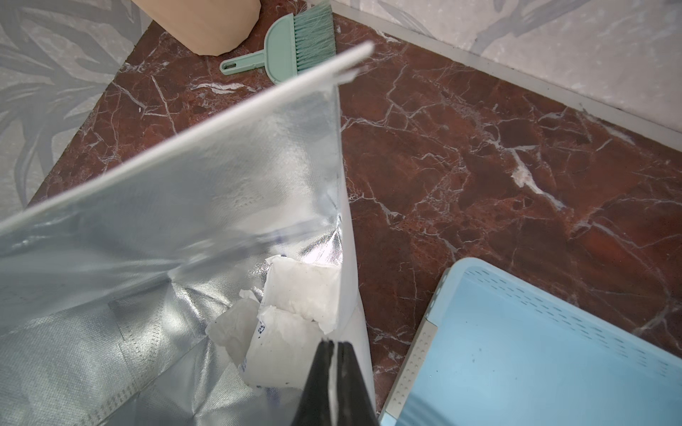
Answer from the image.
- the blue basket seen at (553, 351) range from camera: 26 centimetres
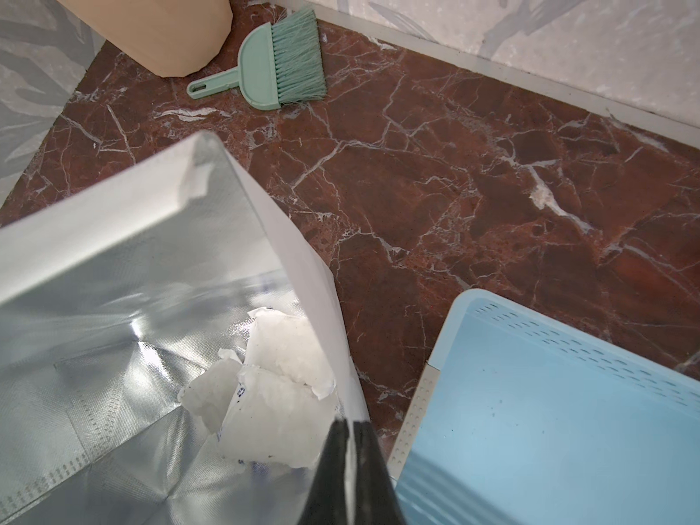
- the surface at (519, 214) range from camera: 31 centimetres
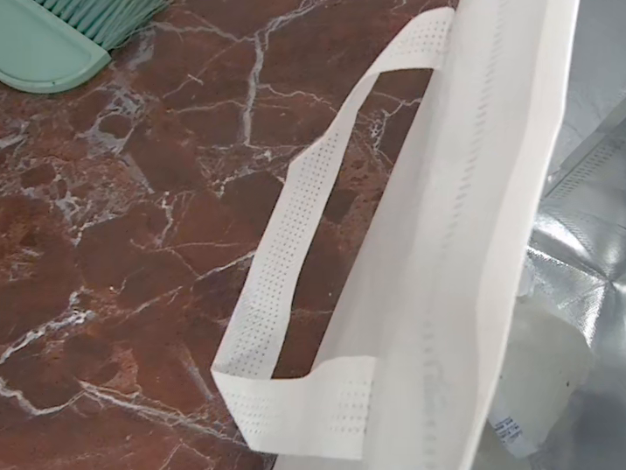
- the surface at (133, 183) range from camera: 42 centimetres
